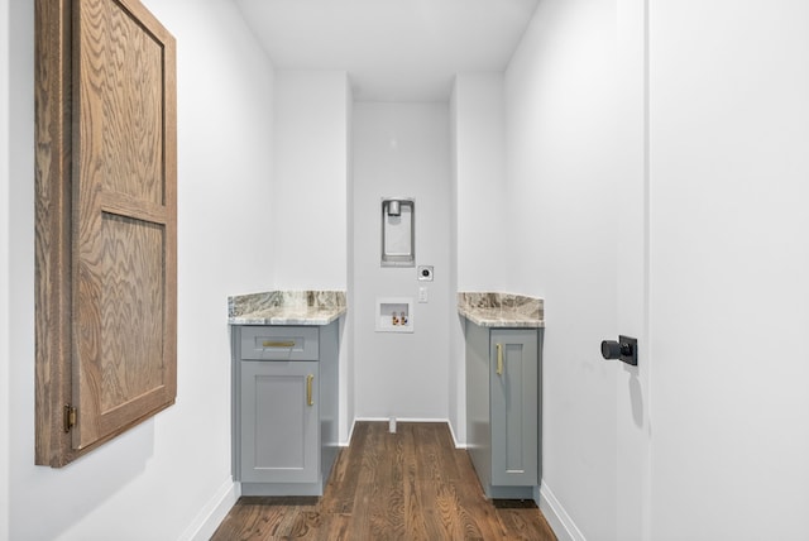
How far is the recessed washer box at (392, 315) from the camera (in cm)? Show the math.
Edges: (375, 315), (413, 315)
Physical span ≈ 31.4 cm
Span in pixels = 413 - 375 = 38 px
Focal length ≈ 440 px
Depth = focal length · physical span / span in pixels = 440 · 31.4 / 38 = 363.6 cm
